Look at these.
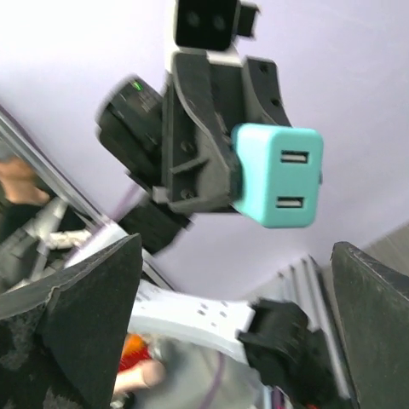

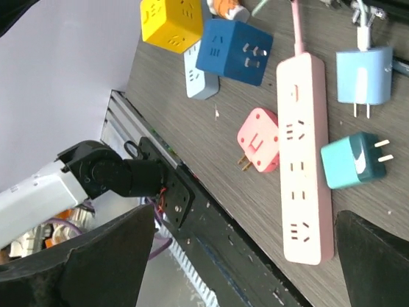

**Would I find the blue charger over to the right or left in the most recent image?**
right

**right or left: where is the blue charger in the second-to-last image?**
right

